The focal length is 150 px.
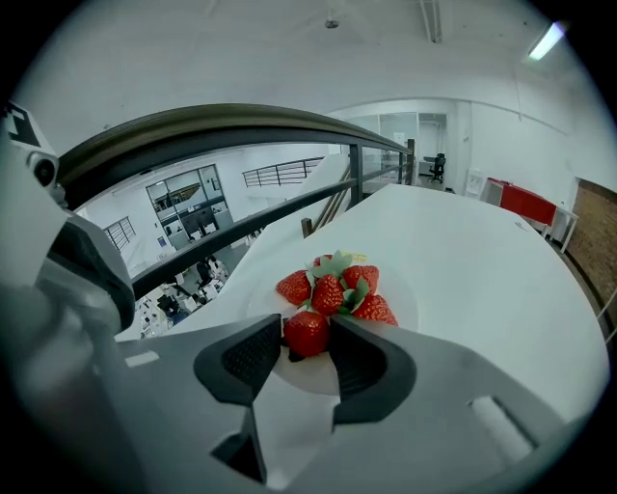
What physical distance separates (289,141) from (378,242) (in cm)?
30.5

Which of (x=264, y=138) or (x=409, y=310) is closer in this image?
(x=409, y=310)

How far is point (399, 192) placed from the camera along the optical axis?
0.463 meters

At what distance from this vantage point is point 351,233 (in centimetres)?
25.3

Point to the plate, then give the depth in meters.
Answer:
(397, 285), 0.131 meters

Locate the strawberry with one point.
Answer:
(307, 331)

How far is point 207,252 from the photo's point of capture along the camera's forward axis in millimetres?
249

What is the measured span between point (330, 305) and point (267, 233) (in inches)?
90.75

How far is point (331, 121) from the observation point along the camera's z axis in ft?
1.206

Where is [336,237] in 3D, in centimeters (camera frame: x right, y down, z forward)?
(5.0, -1.2, 24.4)

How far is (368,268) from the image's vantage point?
0.416 feet

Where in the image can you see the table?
[482,261]

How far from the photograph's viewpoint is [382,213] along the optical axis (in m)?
0.312

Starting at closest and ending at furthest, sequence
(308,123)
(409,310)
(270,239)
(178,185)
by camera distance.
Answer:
(409,310) < (308,123) < (270,239) < (178,185)

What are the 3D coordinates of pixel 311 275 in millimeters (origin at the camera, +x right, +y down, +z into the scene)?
(4, 26, 123)

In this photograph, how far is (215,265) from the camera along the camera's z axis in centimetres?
462.2

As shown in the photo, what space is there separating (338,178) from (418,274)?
3356 millimetres

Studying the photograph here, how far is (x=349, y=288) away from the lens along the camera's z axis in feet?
0.377

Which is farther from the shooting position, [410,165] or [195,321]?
[410,165]

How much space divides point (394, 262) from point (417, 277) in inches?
1.39
